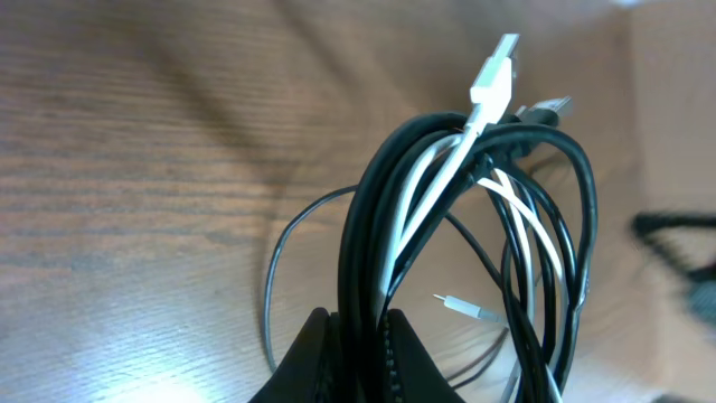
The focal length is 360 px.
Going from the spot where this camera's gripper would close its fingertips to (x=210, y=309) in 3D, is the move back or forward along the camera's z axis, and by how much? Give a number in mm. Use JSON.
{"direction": "forward", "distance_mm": 167}

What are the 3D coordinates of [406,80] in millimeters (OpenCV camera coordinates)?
(48, -128, 381)

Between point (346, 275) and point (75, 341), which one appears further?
point (75, 341)

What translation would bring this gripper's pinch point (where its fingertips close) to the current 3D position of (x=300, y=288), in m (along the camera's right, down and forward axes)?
(-0.049, 0.038, 0.207)

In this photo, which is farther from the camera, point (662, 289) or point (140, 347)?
point (662, 289)

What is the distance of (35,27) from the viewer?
212mm

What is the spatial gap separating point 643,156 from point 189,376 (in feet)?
2.911

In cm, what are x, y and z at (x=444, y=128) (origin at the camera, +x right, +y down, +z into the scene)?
(2.4, -2.1, 10.5)

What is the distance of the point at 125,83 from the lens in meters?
0.237

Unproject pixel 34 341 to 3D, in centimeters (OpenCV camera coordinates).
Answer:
(-18.7, 8.0, 20.7)

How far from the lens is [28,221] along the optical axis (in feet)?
0.680

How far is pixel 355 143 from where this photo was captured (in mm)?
340

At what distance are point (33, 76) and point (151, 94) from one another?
0.060m

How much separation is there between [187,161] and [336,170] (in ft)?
0.404

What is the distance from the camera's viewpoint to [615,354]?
644 mm

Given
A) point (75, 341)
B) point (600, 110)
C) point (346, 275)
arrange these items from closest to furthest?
point (346, 275)
point (75, 341)
point (600, 110)

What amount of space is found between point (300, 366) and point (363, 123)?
30.2 cm

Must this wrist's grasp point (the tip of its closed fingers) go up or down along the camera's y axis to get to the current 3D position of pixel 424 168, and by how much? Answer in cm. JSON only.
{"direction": "up", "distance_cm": 4.2}

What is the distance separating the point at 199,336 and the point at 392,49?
0.312 meters

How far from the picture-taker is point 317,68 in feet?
1.050

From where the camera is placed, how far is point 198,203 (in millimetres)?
260

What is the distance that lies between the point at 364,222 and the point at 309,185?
22.7 cm

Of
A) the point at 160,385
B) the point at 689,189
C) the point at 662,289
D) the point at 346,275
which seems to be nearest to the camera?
the point at 346,275

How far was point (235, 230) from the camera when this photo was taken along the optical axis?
274 millimetres

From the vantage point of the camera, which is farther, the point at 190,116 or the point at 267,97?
the point at 267,97

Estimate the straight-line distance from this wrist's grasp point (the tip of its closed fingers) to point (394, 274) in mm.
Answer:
19

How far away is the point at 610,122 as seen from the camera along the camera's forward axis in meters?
0.670
